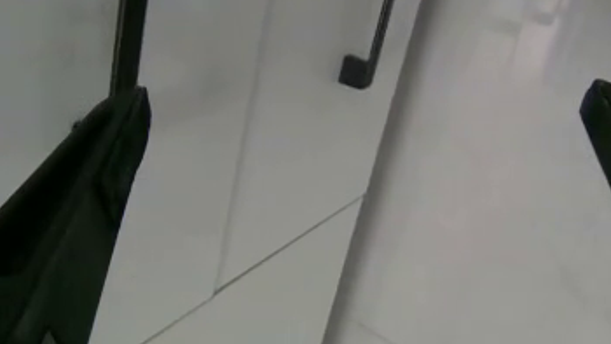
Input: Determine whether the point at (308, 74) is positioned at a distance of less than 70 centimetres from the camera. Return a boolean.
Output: True
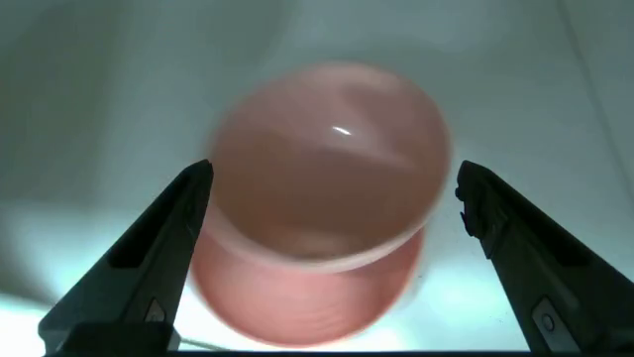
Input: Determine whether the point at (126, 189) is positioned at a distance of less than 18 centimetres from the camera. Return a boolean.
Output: False
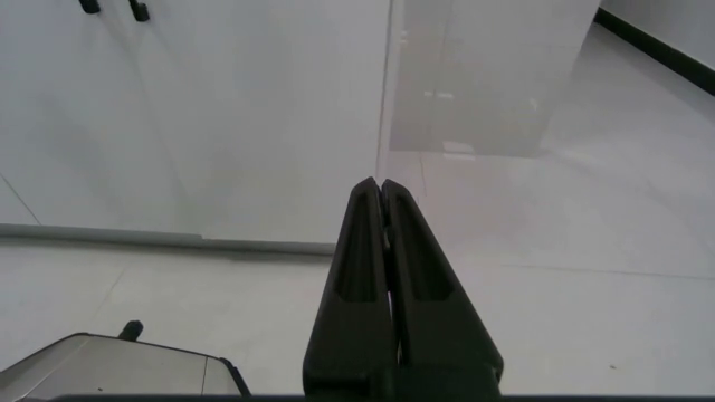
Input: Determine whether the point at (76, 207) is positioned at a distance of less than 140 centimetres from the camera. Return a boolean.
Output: True
